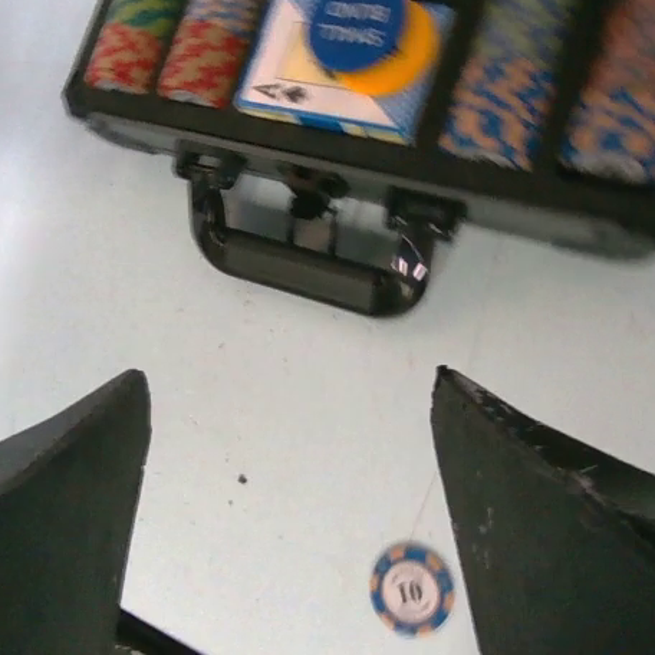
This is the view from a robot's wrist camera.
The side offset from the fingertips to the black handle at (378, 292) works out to 4.3 cm right.
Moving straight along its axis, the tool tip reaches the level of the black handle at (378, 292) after 12.2 cm.
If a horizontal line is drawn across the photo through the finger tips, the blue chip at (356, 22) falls above it.
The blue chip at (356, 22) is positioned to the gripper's right.
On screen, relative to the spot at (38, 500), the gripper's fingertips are higher.
